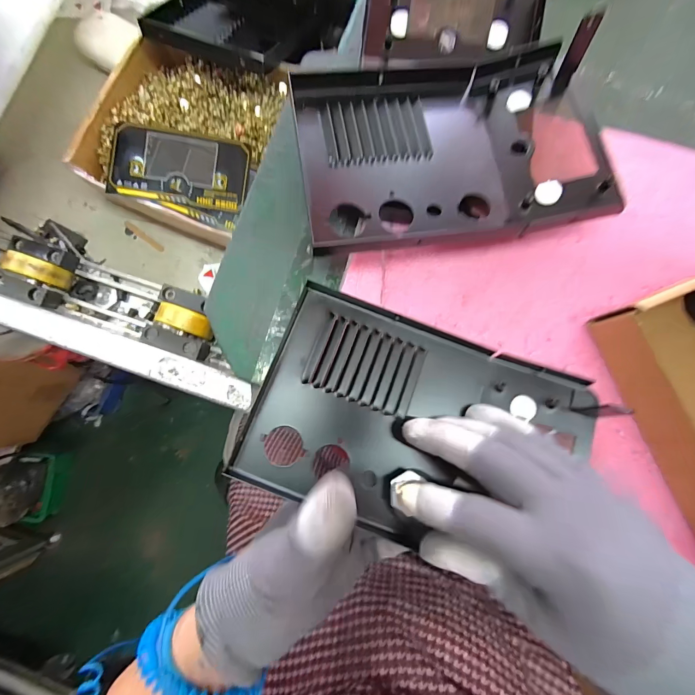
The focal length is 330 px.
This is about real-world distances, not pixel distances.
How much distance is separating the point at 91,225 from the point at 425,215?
0.35 meters

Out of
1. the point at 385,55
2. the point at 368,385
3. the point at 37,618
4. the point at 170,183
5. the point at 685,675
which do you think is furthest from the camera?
the point at 37,618

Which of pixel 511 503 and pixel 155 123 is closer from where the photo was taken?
pixel 511 503

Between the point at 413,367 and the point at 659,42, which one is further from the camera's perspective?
the point at 659,42

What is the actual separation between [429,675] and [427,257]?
0.31 metres

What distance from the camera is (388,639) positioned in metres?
0.27

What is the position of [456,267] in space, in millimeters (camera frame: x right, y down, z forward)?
(76, -56, 232)

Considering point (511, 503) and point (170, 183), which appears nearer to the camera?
point (511, 503)

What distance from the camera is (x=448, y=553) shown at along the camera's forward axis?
0.530 feet

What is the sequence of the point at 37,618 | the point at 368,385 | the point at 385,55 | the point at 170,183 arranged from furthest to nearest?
1. the point at 37,618
2. the point at 170,183
3. the point at 385,55
4. the point at 368,385

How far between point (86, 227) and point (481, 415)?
42.0 centimetres

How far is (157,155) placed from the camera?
30.1 centimetres

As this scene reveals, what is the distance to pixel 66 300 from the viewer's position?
0.30 meters

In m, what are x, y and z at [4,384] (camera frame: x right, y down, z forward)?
(-0.732, 0.079, 0.709)

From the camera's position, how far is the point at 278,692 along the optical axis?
274mm

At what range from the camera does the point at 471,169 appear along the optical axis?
22.5cm

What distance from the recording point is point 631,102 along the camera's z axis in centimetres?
25.5

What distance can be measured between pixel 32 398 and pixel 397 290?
975 millimetres

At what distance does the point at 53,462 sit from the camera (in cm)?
89.5

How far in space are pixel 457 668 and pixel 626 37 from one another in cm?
52.1

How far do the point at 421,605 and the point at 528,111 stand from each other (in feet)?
1.35

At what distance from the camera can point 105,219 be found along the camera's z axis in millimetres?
350

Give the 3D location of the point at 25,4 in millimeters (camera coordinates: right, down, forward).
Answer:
(-295, -314, 304)
